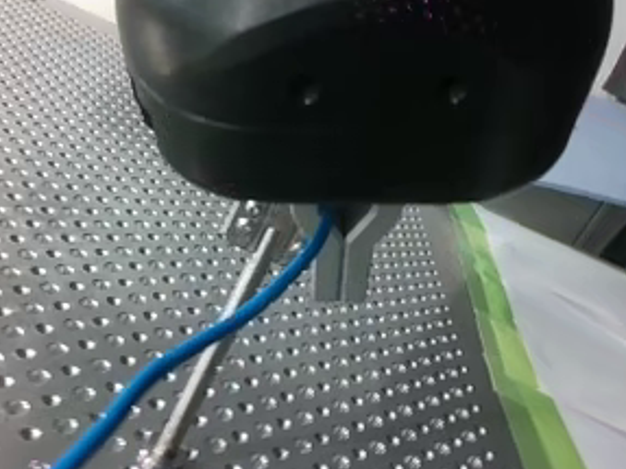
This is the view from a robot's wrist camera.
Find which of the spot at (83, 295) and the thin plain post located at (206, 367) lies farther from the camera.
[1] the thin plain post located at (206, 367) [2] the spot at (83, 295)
[2]
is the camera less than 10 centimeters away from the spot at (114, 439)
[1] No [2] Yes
[1]
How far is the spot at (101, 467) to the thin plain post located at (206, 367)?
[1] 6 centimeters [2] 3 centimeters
[1]
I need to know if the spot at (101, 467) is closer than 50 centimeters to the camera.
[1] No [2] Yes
[2]
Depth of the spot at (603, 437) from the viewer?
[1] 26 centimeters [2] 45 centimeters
[2]
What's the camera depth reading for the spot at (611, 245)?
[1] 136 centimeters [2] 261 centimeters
[1]
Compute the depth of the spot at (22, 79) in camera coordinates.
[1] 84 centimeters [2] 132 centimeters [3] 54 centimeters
[3]
